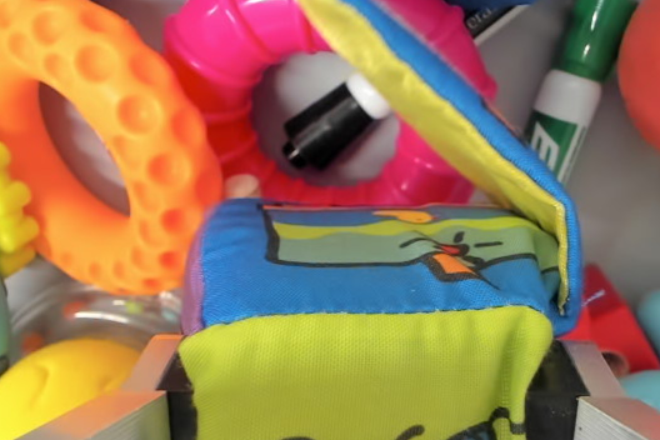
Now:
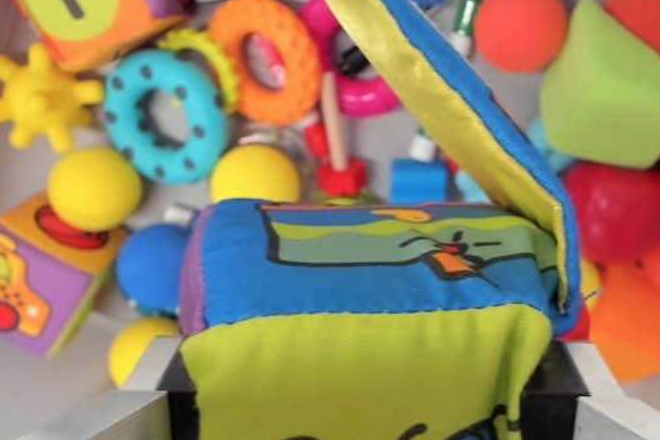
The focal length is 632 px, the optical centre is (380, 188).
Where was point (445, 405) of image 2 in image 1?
moved
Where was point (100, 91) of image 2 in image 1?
out of view
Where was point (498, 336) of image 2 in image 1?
moved
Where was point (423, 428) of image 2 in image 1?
moved
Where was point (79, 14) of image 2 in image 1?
out of view
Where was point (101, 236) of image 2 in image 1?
out of view
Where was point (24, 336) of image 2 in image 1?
out of view
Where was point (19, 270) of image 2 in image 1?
out of view
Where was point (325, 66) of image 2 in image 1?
[241, 163]
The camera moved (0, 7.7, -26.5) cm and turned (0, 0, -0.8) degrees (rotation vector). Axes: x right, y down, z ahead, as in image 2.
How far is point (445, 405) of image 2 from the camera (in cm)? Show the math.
Match in image 1: it moved, so can't triangulate
Estimated depth: about 9.3 cm
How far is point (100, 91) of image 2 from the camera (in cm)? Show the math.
Match in image 1: out of view, so can't triangulate
Estimated depth: about 45.1 cm
